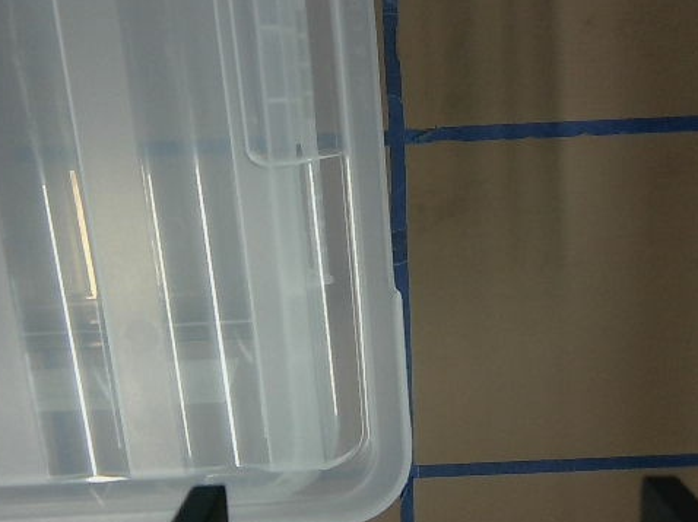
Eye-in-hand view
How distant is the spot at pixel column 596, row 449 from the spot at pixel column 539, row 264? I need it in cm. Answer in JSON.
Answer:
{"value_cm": 14.6}
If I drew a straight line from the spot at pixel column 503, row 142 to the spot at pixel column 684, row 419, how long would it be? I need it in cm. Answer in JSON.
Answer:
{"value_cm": 23.9}
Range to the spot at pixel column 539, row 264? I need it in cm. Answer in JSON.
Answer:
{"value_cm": 45.3}
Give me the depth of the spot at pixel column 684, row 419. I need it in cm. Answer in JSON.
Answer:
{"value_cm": 47.4}
